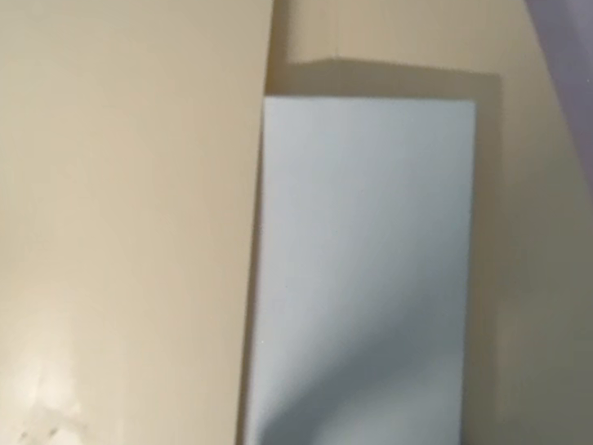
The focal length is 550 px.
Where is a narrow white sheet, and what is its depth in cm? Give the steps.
Position in the image: (369, 255)
Edge pixels: (249, 364), (462, 374)
Size in the image = √((462 − 249)² + (374 − 364)²) = 213 px
Actual size ≈ 3.6 cm
Depth = focal length × actual size ÷ size in the image = 550 × 3.6 ÷ 213 = 9.3 cm
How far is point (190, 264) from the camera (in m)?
0.10
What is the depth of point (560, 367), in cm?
9.2
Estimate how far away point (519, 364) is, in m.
0.09
